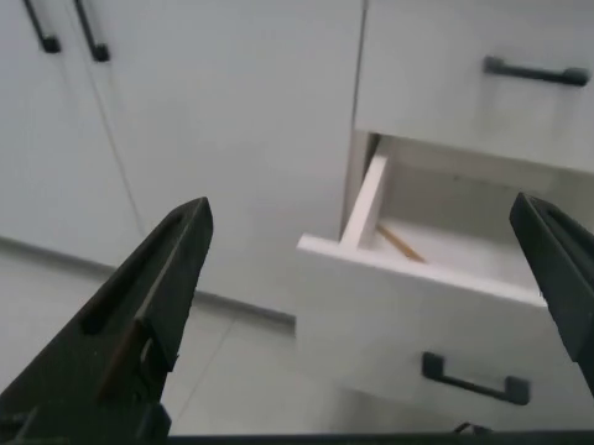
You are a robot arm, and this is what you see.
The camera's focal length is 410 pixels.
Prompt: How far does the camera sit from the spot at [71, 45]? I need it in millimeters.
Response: 570 mm

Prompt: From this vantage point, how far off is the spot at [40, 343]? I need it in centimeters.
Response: 86.9 cm

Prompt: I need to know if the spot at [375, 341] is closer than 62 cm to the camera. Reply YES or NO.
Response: YES

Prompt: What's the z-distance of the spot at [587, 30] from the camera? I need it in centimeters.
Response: 37.0 cm

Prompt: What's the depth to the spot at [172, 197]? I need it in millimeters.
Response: 699 mm

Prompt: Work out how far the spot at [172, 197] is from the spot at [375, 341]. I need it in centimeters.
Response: 45.1 cm

